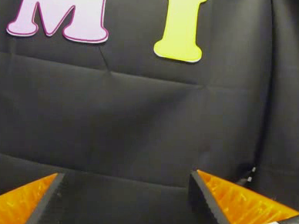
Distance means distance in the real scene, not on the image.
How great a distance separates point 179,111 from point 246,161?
34.2 cm

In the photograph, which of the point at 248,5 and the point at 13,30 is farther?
the point at 248,5

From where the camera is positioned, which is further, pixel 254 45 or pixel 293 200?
pixel 254 45

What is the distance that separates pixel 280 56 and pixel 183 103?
0.41m

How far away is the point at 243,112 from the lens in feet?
2.69

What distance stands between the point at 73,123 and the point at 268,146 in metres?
0.66

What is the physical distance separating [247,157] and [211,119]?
0.759 feet

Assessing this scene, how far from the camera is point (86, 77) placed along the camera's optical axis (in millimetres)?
751

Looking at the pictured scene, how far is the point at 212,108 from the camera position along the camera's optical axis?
0.80 m

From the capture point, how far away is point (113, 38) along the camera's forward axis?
2.514 ft

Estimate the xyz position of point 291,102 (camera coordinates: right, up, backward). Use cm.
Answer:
(47.7, 1.8, -76.1)

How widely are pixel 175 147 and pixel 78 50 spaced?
462mm

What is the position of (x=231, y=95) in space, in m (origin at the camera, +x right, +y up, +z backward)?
(0.273, 0.057, -0.811)

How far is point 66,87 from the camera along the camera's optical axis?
0.74 metres

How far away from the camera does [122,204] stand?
2.460 ft

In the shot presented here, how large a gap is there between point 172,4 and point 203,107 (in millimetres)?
420

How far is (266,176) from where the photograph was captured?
80.2cm

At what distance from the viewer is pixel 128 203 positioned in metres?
0.75

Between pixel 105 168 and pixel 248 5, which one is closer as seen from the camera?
pixel 105 168

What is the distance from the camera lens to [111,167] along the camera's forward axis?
75.2 centimetres

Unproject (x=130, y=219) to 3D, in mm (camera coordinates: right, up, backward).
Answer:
(-53, -405, -751)
